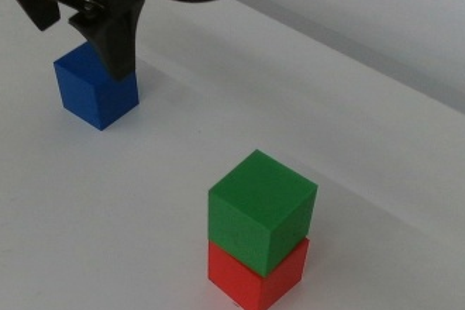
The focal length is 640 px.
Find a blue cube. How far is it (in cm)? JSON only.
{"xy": [93, 88], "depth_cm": 53.2}
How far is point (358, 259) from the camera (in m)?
0.481
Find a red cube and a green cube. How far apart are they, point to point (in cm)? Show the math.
Red cube: at (258, 279), depth ≈ 41.3 cm
Green cube: at (262, 209), depth ≈ 38.2 cm
Difference across the image ≈ 4.4 cm
Depth difference = 41.3 - 38.2 = 3.1 cm
Total distance = √(difference across the image² + depth difference²) = √(4.4² + 3.1²) = 5.4 cm
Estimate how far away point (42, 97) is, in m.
0.583
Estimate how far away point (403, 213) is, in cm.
51.0
